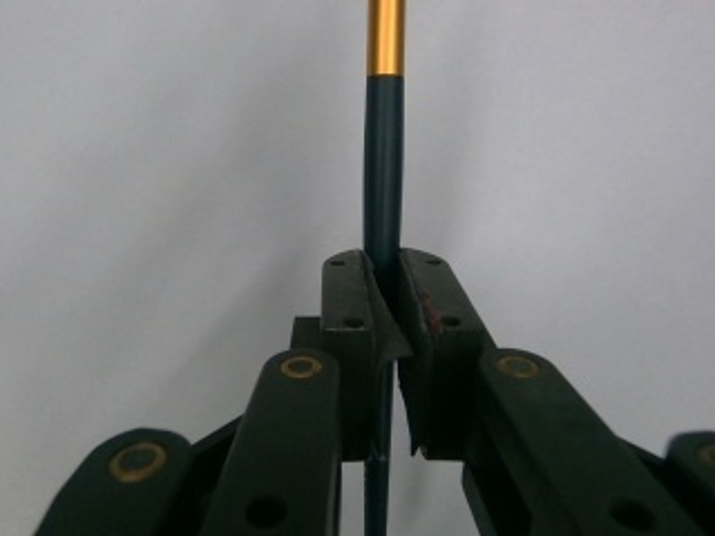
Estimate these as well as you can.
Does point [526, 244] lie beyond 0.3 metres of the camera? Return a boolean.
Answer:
false
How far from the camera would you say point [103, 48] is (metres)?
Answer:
0.137 metres
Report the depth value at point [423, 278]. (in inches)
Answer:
3.4 inches
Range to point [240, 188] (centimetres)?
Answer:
13.8 centimetres
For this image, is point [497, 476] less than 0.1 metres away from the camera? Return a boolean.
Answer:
true
